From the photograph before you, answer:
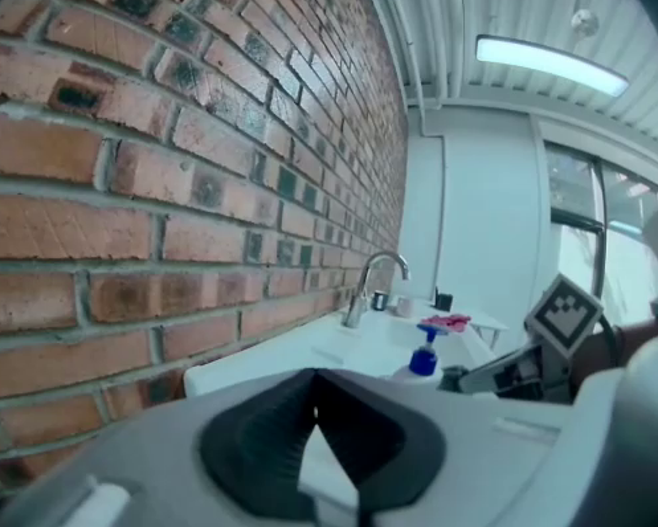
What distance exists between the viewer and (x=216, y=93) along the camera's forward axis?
17.8 cm

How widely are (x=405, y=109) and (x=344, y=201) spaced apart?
171.1 centimetres

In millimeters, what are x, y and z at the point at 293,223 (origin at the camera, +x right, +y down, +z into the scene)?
(-67, -77, 369)

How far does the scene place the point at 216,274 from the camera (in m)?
0.23

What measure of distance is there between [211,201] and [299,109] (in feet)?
0.85

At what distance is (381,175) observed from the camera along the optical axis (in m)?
0.92

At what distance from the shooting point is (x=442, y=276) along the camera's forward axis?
166.5 centimetres

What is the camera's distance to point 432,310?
122.5 cm

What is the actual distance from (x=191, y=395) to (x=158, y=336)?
88mm

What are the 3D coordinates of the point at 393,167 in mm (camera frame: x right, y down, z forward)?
(411, -597, 1172)

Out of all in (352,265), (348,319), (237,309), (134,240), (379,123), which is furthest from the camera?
(379,123)

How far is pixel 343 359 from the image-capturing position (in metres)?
0.41

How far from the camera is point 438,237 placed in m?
1.69

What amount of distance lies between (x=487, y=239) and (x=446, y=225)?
38.6 centimetres

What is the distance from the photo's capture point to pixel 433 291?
169.4 cm

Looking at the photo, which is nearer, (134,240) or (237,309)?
(134,240)

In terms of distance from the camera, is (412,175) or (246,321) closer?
(246,321)

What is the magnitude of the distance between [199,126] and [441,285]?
6.267 ft

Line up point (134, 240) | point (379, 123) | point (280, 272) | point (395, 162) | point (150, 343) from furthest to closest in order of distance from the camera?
point (395, 162) > point (379, 123) > point (280, 272) > point (150, 343) > point (134, 240)

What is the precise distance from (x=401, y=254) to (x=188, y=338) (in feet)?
5.95

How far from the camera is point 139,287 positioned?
0.15m

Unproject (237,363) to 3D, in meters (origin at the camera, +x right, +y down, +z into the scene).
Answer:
(-0.135, 0.152, 0.260)
